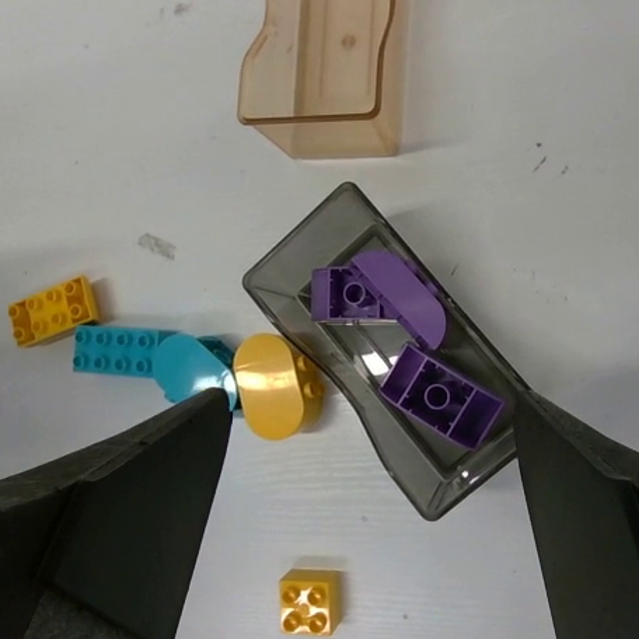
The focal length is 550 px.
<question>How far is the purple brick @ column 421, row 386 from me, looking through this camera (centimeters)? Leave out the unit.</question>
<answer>29.6</answer>
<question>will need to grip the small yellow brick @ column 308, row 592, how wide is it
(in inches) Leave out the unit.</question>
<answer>1.4</answer>
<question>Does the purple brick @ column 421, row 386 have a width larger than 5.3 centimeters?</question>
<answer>No.</answer>
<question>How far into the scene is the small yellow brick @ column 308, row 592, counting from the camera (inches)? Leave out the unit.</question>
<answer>12.6</answer>
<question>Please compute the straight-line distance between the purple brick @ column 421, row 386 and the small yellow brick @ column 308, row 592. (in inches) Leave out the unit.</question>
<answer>5.6</answer>
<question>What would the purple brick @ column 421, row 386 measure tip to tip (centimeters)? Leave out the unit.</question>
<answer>6.2</answer>
